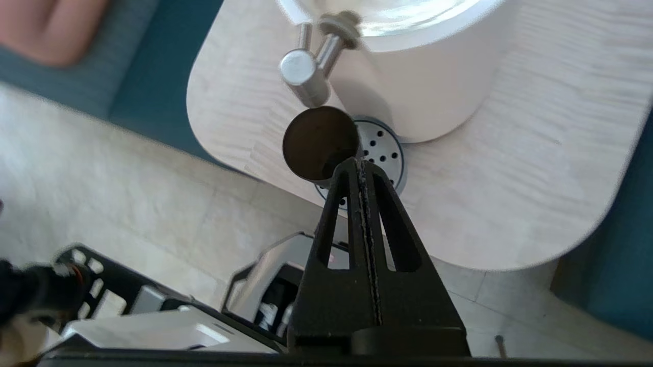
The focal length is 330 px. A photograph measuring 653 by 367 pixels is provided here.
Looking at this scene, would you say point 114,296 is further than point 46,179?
No

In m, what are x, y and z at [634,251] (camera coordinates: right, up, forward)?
(0.570, -0.123, 0.602)

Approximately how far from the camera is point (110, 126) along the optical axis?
1.729 meters

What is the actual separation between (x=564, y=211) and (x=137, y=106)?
3.632ft

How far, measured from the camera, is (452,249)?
412mm

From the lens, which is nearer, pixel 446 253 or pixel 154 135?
pixel 446 253

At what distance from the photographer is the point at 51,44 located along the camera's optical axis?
85.1 centimetres

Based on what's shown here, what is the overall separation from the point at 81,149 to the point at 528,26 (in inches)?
82.31

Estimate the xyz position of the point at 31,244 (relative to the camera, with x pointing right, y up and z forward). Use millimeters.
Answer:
(-1629, -328, 1785)

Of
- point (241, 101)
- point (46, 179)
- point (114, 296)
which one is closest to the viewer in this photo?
point (241, 101)

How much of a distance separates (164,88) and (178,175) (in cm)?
62.1

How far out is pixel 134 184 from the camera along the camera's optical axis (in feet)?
5.273

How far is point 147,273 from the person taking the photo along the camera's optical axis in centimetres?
149.3

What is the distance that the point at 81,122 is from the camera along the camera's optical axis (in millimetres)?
1805

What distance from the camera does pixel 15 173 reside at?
6.309 ft

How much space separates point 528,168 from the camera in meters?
0.403

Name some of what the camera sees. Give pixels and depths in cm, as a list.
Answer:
- tap (306,76): 21.3 cm

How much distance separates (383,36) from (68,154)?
2.151 m
